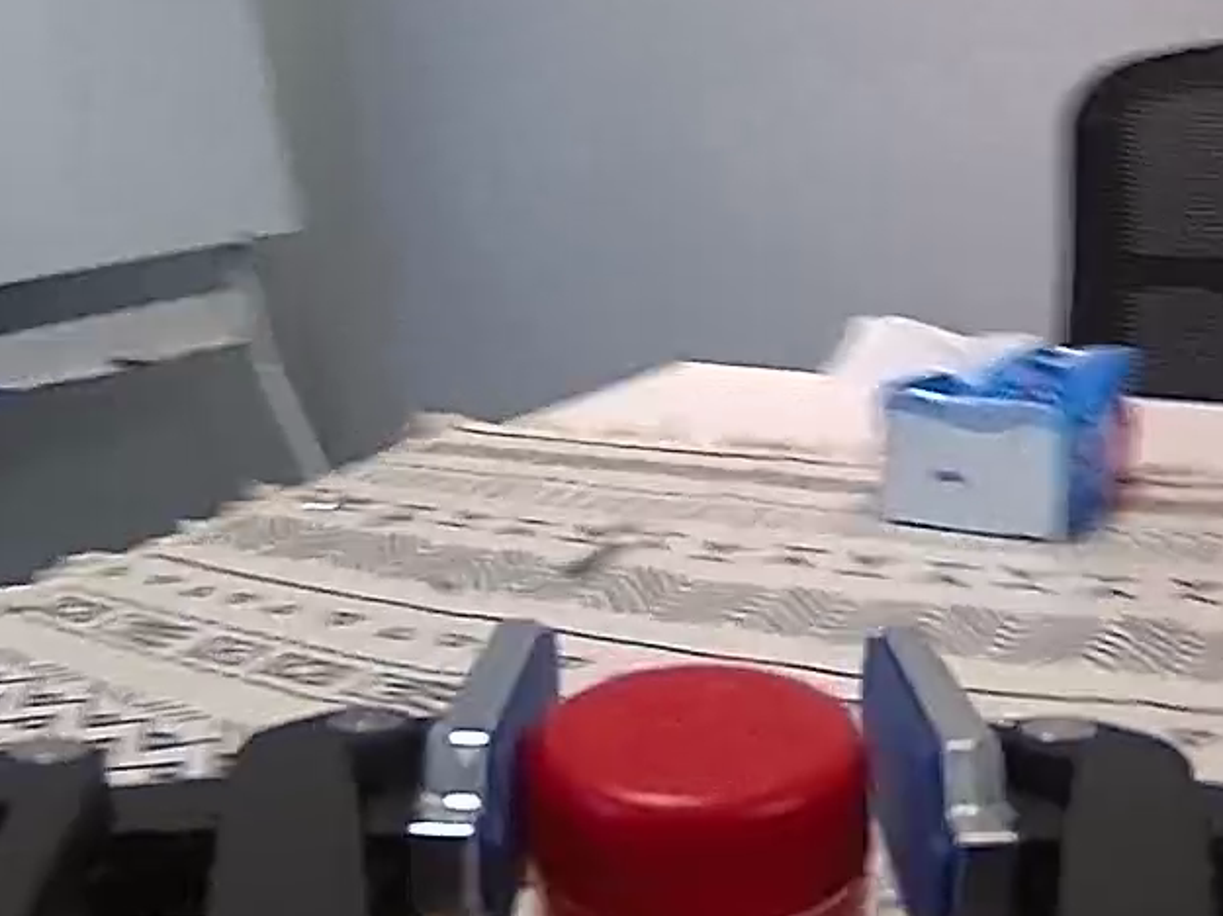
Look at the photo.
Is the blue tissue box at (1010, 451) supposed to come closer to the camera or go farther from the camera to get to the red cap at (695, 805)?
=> closer
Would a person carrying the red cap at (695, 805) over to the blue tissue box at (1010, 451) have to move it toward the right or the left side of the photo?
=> right
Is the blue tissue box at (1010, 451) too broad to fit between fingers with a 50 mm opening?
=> yes
